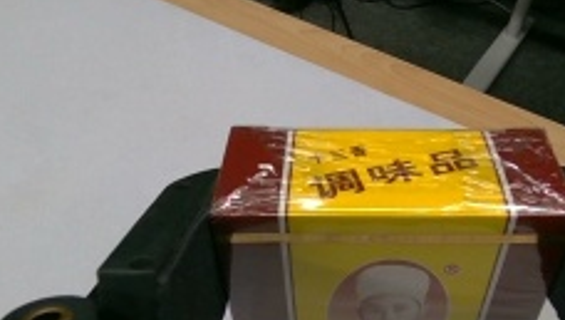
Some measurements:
Of pixel (x=538, y=8) and pixel (x=261, y=105), nearest the camera position is pixel (x=261, y=105).
From the camera's viewpoint, the closer of pixel (x=241, y=184) and pixel (x=127, y=140) is pixel (x=241, y=184).
Comparing how far pixel (x=355, y=26) and pixel (x=353, y=256) are from the camera, the farther is pixel (x=355, y=26).
distance from pixel (x=353, y=256) to pixel (x=538, y=8) is roughly 1.956 metres
The range from the camera to pixel (x=415, y=174) is 0.078 metres.
